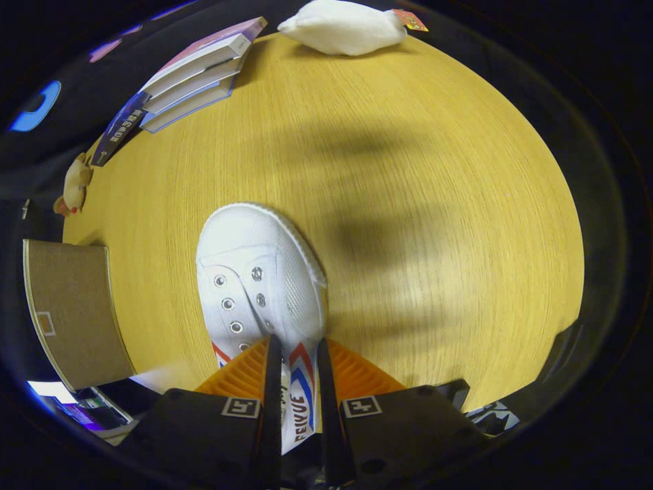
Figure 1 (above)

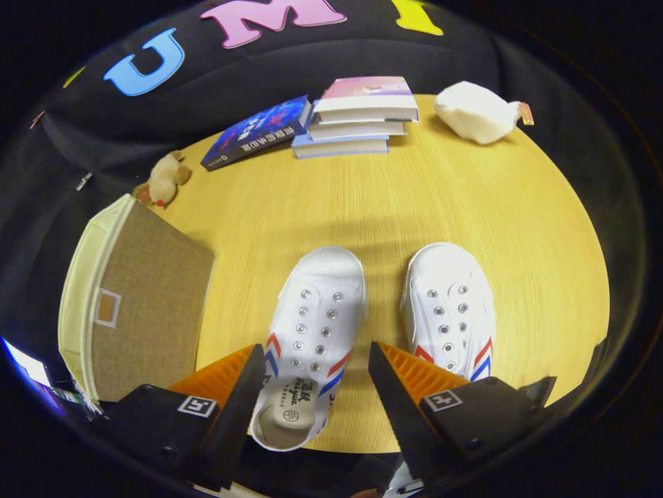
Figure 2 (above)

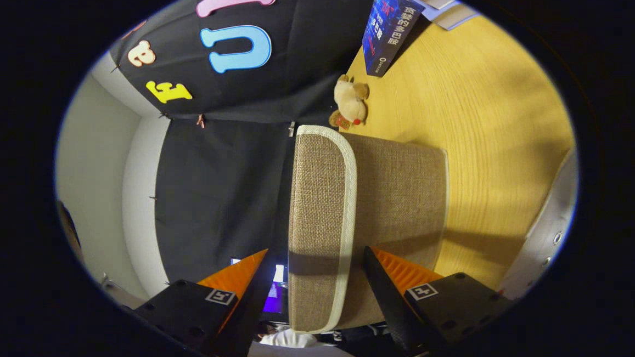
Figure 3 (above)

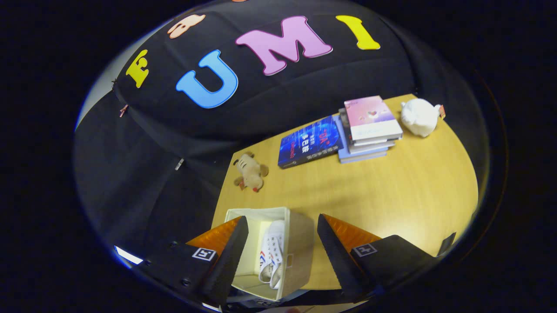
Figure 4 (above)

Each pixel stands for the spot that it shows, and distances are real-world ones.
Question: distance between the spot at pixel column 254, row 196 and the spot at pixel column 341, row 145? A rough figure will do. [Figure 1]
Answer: 93 mm

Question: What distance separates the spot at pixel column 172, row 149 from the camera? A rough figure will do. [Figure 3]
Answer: 1192 mm

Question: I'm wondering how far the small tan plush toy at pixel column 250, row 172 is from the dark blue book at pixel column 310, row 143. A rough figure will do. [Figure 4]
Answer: 284 mm

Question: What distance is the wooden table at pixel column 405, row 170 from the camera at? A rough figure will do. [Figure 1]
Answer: 164 mm

